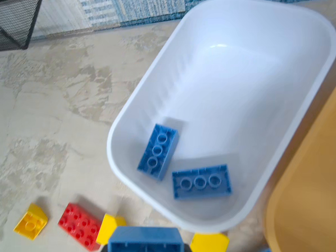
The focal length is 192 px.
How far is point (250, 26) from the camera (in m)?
0.240
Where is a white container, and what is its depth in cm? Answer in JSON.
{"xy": [111, 141], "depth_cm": 22.0}
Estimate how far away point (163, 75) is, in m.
0.254
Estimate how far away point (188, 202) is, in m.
0.221
